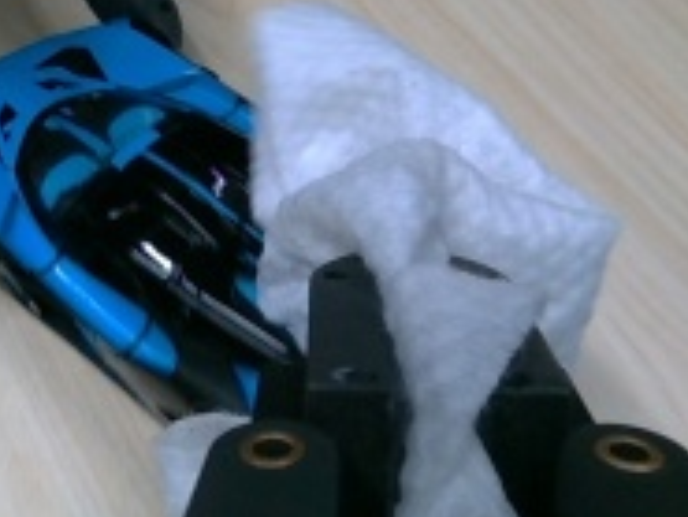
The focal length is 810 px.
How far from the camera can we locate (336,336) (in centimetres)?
8.4

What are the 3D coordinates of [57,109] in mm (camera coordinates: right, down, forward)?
(-64, -34, 180)

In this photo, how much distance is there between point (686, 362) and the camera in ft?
0.597

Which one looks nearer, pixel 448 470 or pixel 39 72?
pixel 448 470

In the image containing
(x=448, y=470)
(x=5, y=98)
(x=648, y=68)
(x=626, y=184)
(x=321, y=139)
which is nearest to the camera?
(x=448, y=470)

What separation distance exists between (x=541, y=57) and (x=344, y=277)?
0.153 meters

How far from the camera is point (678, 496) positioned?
0.211 feet

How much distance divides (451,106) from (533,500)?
0.261 ft

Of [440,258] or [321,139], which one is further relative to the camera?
[321,139]

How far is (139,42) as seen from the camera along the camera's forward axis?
192mm

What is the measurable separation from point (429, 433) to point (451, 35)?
0.172 metres

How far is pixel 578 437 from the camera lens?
7.3 centimetres

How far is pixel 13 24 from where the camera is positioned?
22.5 cm

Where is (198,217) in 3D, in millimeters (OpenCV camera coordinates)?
(-28, -8, 156)

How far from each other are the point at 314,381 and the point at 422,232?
0.033 meters

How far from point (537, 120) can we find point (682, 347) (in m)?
0.070

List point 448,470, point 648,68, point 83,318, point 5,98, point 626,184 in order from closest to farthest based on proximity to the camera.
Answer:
point 448,470, point 83,318, point 5,98, point 626,184, point 648,68

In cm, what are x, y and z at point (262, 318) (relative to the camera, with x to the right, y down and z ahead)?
(-1.5, 1.1, 14.4)

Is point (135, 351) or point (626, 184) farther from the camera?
point (626, 184)

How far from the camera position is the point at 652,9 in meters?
0.240

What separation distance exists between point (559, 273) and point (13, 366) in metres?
0.120

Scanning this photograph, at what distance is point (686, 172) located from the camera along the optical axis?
0.209 m

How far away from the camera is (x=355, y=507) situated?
0.254ft
